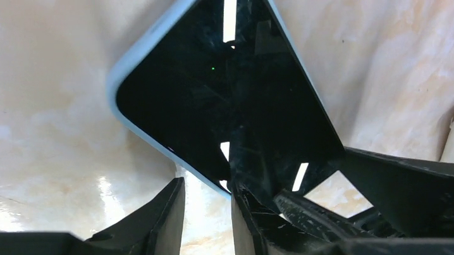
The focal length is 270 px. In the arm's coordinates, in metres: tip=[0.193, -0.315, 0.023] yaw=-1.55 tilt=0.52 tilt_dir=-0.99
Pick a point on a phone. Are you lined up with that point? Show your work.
Phone: pixel (211, 87)
Going straight down, the gripper lands at: (203, 184)
Gap right in the image ≈ 0.005 m
Gap up in the image ≈ 0.055 m
Image right, in the arm's axes = (cos(yaw), sin(yaw)) = (cos(-1.55), sin(-1.55)) = (0.021, -1.000)
Image up, in the arm's axes = (-sin(yaw), cos(yaw)) = (1.000, 0.021)
Move = gap right × image right + gap up × image up = 0.005 × (0.021, -1.000) + 0.055 × (1.000, 0.021) = (0.055, -0.004) m
Goal = tip + move = (0.193, -0.315) + (0.055, -0.004) = (0.248, -0.319) m
Length of the move = √(0.055² + (-0.004)²) = 0.055 m
Lined up (within 0.02 m)? 0.055 ≥ 0.02, so no
